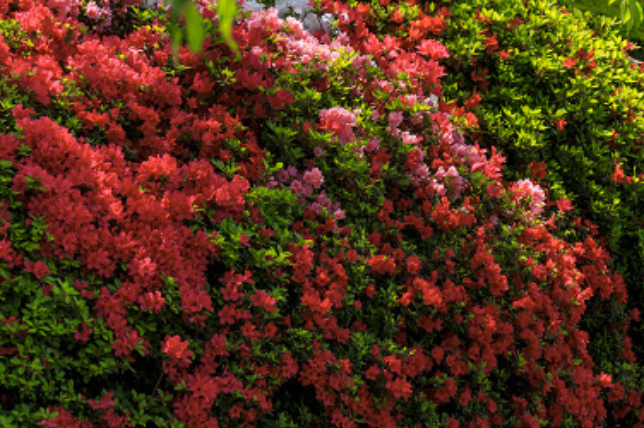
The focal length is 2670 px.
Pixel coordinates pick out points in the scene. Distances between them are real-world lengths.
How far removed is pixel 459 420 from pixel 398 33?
9.24ft

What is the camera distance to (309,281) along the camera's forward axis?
31.9 ft

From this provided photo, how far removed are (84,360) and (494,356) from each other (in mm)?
2288

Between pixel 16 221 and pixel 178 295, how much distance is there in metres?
0.62

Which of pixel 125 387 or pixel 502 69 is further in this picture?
pixel 502 69

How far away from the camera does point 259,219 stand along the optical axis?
9.77 metres

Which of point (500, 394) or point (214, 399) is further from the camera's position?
point (500, 394)

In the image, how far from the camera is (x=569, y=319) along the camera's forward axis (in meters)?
11.4

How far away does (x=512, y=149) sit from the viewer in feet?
40.7

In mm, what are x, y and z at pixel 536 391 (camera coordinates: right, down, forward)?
(881, 726, 10952)

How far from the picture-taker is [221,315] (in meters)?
9.30

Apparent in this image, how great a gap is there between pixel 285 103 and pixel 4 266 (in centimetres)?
214

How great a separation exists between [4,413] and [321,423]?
1.53 metres

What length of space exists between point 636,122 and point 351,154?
2.72 m

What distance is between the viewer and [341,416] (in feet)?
31.7

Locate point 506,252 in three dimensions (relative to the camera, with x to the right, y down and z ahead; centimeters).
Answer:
(76, 16, 1097)

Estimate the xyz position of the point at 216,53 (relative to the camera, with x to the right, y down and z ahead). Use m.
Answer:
(-0.43, -0.65, 10.92)

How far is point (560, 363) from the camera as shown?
36.6ft

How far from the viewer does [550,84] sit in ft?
41.8

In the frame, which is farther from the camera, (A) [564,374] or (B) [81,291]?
(A) [564,374]

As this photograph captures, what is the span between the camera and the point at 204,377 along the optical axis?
9.07 meters
